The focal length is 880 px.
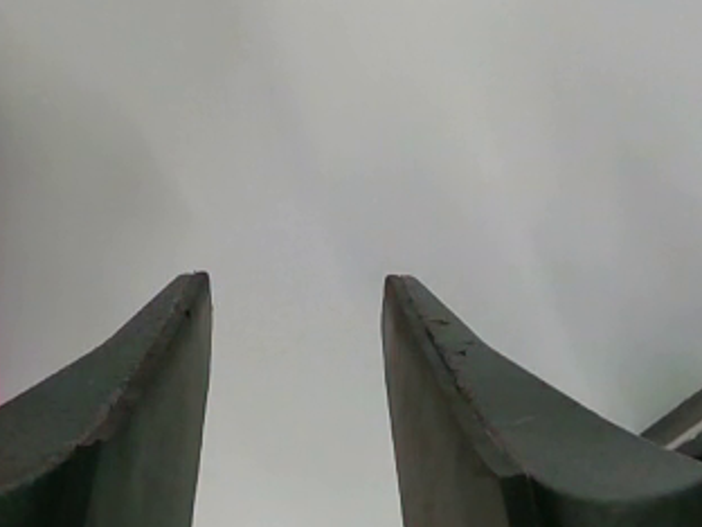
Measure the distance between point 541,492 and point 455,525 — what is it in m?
0.024

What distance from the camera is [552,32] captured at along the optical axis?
0.807 ft

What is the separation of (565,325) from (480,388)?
0.189 meters

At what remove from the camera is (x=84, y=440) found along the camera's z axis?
0.081 metres

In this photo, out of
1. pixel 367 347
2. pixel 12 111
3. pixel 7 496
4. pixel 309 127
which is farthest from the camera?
pixel 367 347

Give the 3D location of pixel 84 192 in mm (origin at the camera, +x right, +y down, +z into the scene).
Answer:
(-65, -17, 210)

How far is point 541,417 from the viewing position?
0.294 ft

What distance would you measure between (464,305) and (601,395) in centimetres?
6.4

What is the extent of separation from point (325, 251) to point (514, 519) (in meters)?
0.180

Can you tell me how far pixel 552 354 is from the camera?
0.280 meters

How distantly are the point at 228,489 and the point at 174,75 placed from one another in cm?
11.7

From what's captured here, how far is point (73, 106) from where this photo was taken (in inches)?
7.99

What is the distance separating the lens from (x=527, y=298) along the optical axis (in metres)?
0.270

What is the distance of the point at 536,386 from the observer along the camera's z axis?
3.93 inches

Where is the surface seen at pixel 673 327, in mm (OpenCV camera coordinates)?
(105, 21, 296)

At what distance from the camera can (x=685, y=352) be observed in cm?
30.1

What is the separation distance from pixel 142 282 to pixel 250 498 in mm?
74

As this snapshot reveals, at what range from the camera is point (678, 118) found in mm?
271

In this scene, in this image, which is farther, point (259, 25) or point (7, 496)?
point (259, 25)

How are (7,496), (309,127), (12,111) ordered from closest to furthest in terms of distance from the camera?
(7,496) → (12,111) → (309,127)

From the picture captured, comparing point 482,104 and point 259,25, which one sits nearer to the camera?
point 259,25

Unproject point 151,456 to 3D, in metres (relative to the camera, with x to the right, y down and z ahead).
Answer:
(-0.021, 0.021, 0.095)

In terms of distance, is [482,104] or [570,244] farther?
[570,244]
